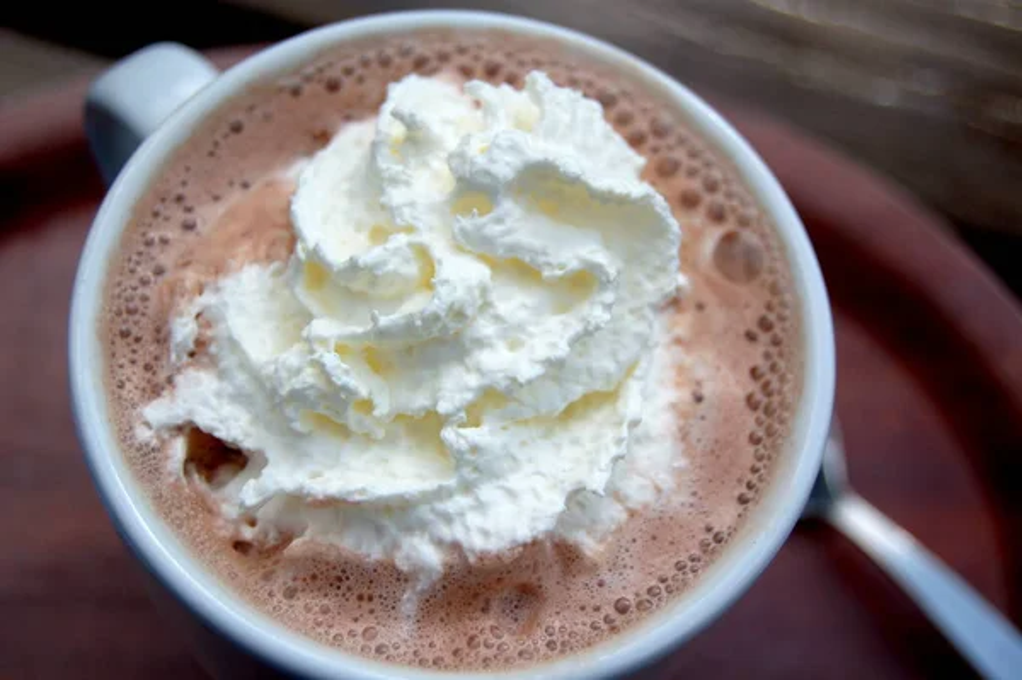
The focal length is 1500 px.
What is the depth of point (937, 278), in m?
0.246
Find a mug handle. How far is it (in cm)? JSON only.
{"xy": [140, 99], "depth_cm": 18.9}
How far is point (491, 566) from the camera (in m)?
0.164
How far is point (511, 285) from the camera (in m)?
0.170
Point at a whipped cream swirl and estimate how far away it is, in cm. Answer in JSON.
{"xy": [447, 334], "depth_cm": 16.4}
